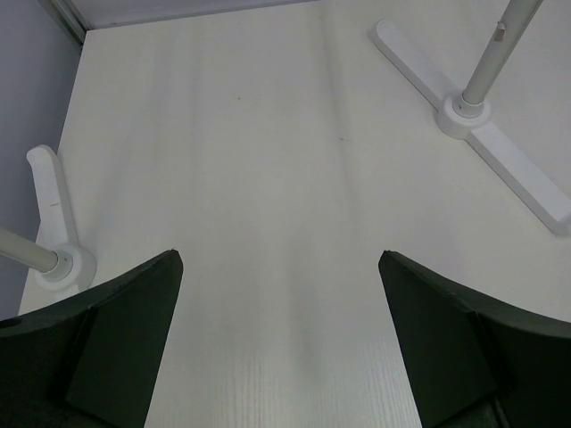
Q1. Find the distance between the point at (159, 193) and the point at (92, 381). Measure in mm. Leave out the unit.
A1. 388

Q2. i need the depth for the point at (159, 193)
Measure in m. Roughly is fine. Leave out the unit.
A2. 0.44

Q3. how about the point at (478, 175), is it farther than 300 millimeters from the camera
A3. Yes.

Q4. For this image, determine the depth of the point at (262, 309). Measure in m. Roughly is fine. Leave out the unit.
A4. 0.37

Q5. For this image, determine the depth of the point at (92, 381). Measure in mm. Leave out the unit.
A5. 81

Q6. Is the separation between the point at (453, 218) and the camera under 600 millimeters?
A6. Yes.

